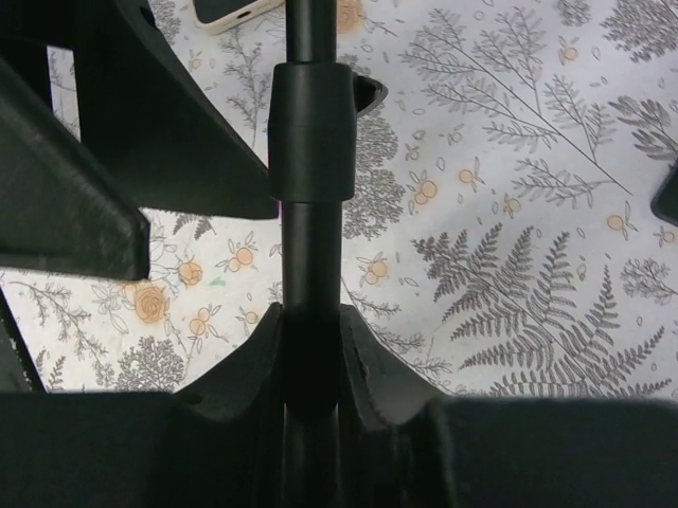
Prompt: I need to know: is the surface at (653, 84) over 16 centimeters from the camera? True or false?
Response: true

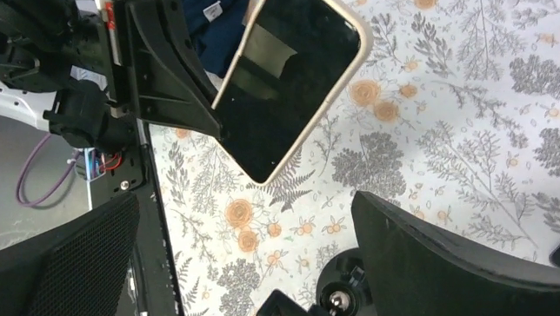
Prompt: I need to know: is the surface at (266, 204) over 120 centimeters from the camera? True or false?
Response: false

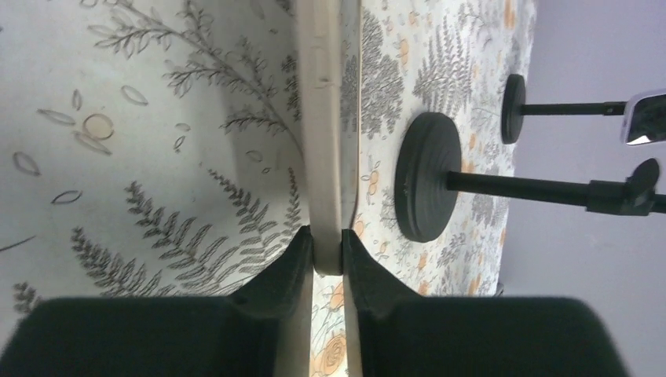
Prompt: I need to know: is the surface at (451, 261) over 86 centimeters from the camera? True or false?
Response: false

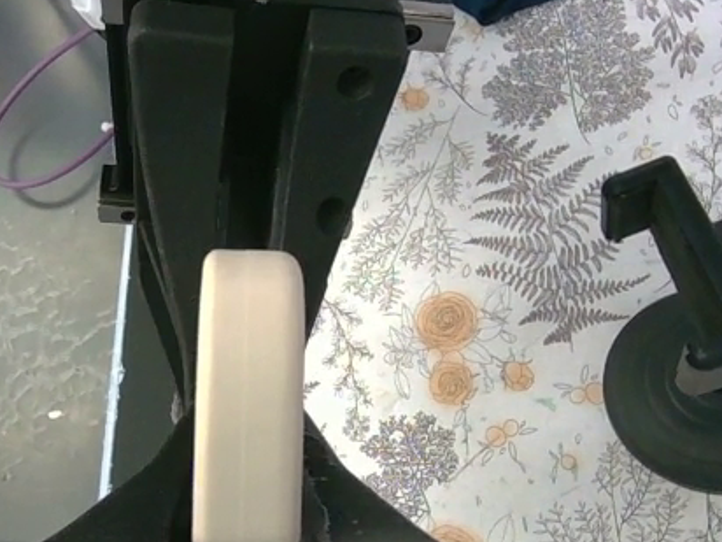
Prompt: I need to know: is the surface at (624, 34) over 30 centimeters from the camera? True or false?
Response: true

